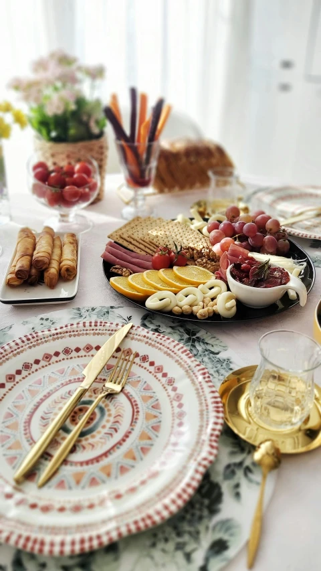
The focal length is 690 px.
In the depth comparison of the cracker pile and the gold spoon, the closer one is the gold spoon.
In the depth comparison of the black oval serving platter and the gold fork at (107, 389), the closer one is the gold fork.
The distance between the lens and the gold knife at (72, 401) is 71.1 cm.
